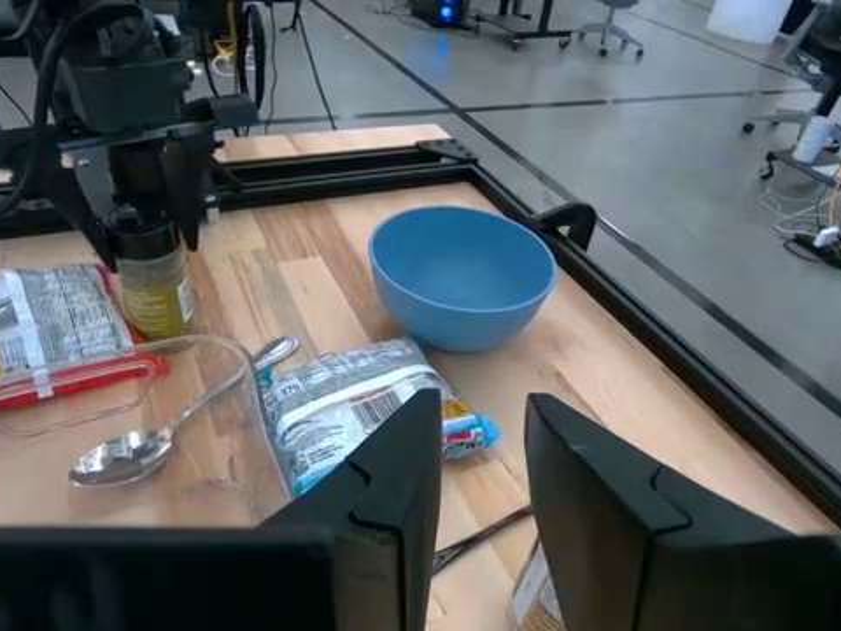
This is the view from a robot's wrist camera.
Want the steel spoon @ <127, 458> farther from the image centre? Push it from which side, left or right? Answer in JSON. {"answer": "right"}
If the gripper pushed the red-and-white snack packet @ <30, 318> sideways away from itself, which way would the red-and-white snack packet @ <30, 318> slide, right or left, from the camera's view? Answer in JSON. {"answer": "left"}
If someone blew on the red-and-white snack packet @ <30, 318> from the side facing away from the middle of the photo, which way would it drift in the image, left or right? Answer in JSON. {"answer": "right"}
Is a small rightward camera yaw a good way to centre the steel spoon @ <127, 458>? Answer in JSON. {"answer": "no"}
